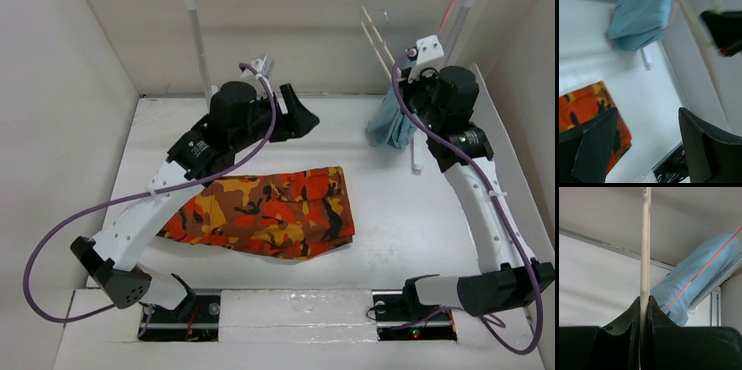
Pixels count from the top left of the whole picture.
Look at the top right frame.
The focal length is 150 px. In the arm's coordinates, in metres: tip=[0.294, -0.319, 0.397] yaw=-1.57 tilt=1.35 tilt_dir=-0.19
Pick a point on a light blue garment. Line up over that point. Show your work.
Light blue garment: pixel (639, 21)
Going straight down, the gripper lands at: (569, 139)
Offset right in the image: about 0.098 m
Offset up in the image: about 0.352 m
Image right, in the arm's axes = (cos(yaw), sin(yaw)) = (cos(-1.57), sin(-1.57)) = (0.001, -1.000)
Image up, in the arm's axes = (-sin(yaw), cos(yaw)) = (1.000, 0.001)
Move = offset right * image right + offset up * image up = 0.098 * (0.001, -1.000) + 0.352 * (1.000, 0.001) = (0.352, -0.098) m
New position = tip + move = (0.294, -0.319) + (0.352, -0.098) = (0.646, -0.417) m
Length of the move = sqrt(0.352^2 + (-0.098)^2) = 0.365 m
Lined up already (within 0.02 m)? 0.365 >= 0.02, so no
